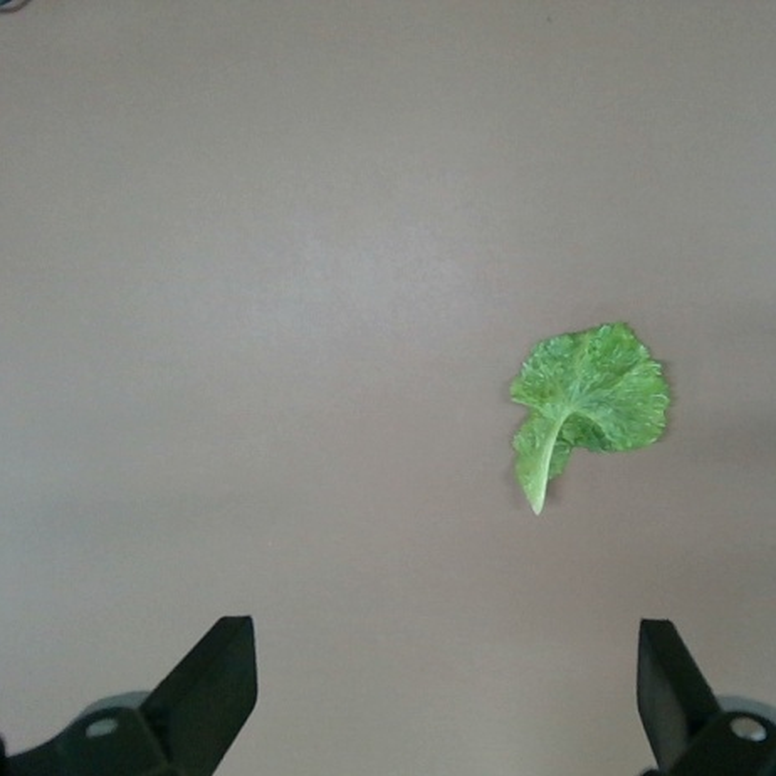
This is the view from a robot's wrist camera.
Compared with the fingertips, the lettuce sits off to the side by 10 cm right.
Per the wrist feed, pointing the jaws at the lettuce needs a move up.
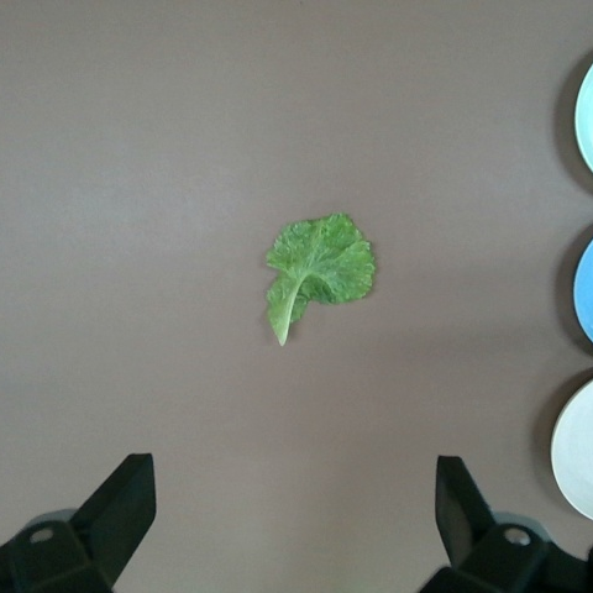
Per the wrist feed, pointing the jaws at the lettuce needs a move up.
